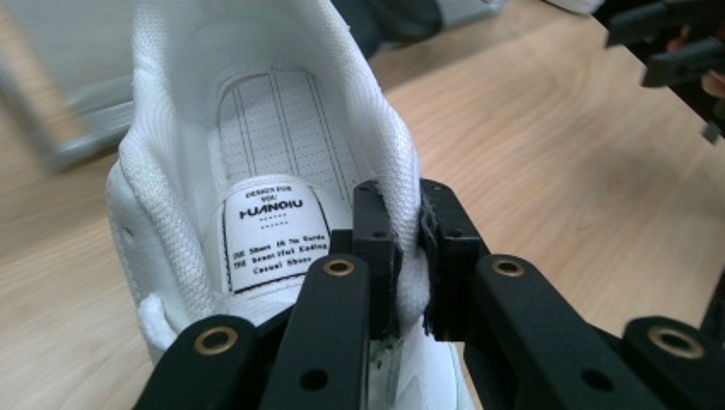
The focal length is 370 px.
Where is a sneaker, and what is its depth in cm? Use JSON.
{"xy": [257, 154], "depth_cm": 15.7}
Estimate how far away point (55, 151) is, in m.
0.207
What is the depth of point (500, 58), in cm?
40.5
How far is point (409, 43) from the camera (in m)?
0.364
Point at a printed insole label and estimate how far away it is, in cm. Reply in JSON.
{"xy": [276, 236], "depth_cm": 12.1}
